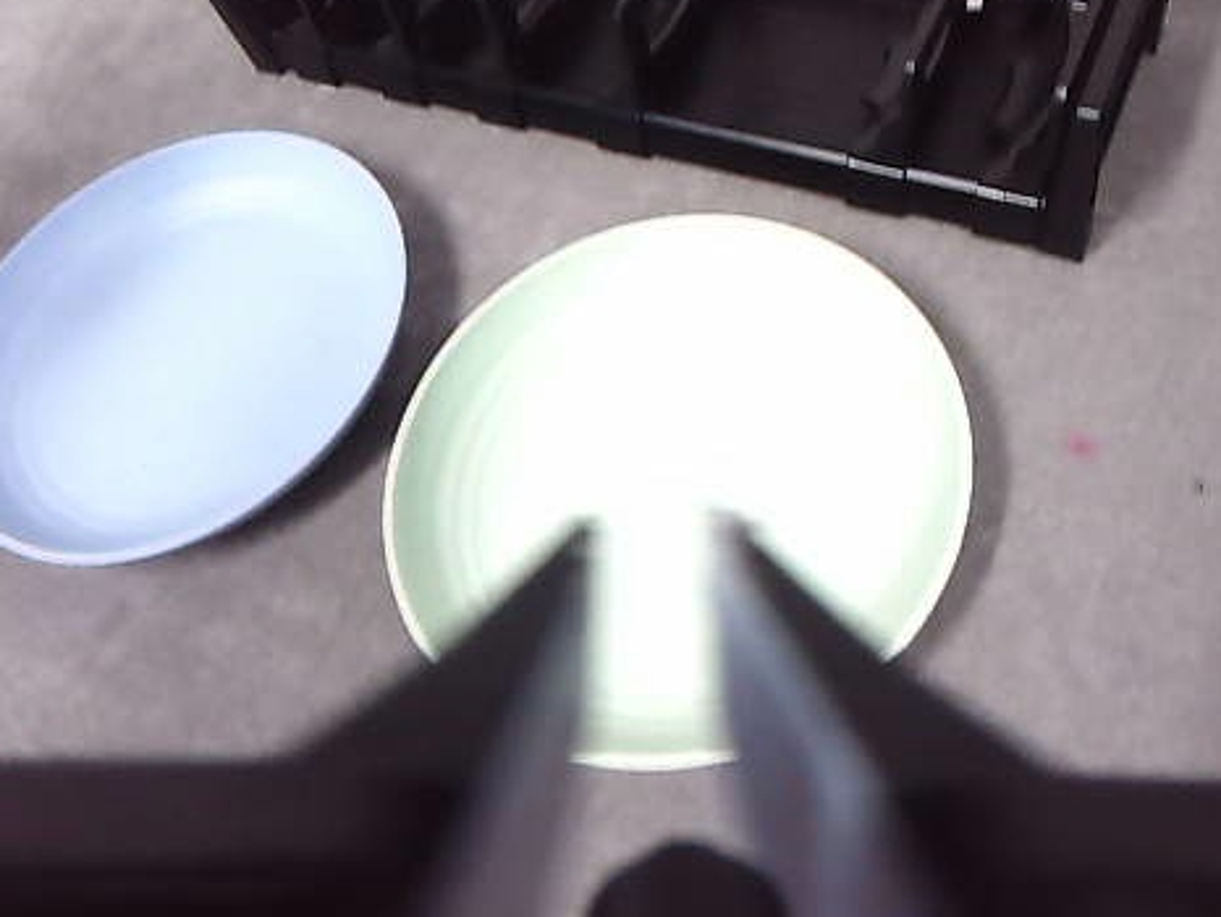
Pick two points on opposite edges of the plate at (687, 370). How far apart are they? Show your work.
Physical span ≈ 20.2 cm
Edges: (417, 643), (929, 325)
Span in the image = √((929 - 417)² + (643 - 325)²) = 603 px
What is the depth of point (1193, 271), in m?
0.420
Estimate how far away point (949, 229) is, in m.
0.453
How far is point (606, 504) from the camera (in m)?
0.421
